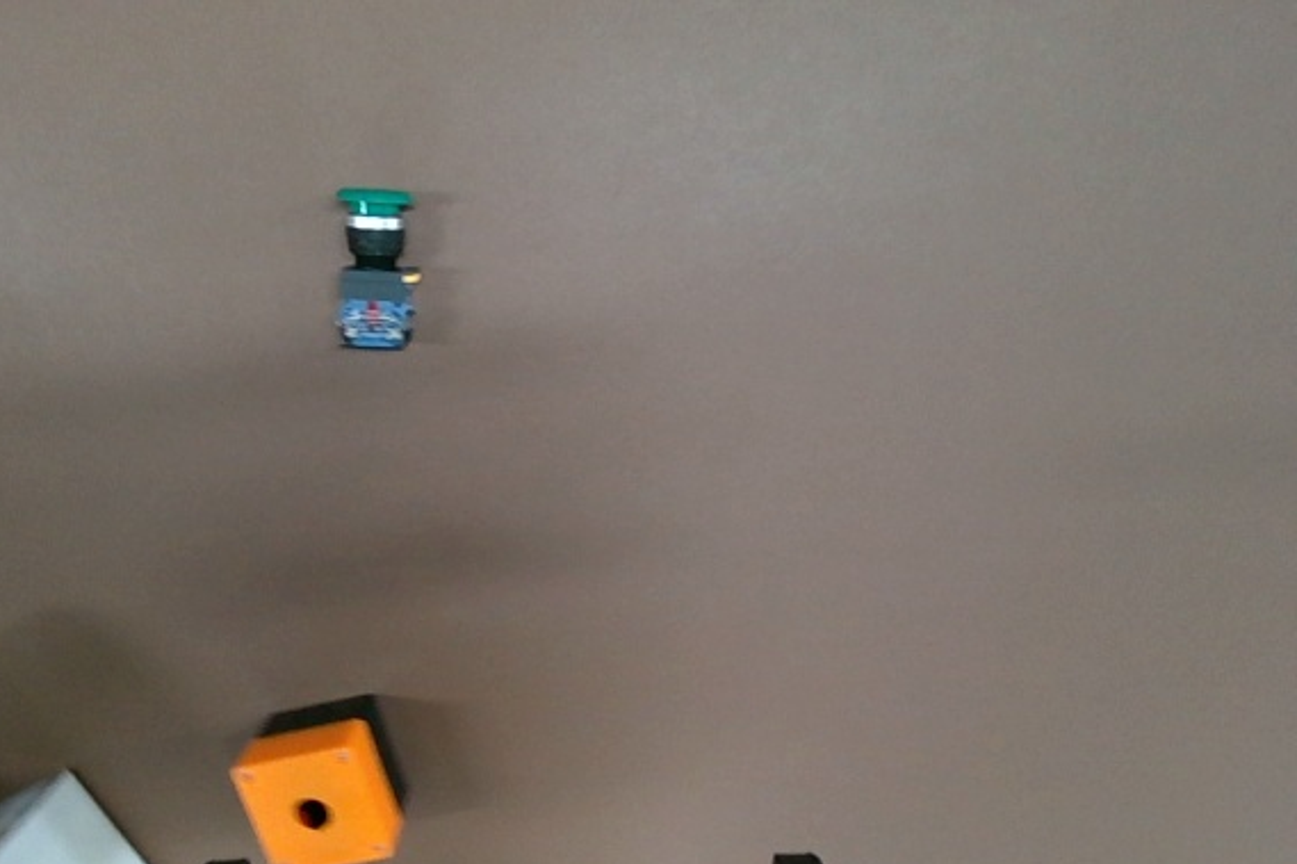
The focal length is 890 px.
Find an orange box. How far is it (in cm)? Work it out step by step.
Pixel: (317, 780)
Opposite edges: (242, 803), (398, 772)
Size in pixels = √((398 - 242)² + (803 - 772)²) = 159 px
Actual size ≈ 9.2 cm
Distance = focal length · actual size / size in pixels = 890 · 9.2 / 159 = 51.5 cm
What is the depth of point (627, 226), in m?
0.460
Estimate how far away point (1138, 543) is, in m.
0.516
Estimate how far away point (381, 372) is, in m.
0.488
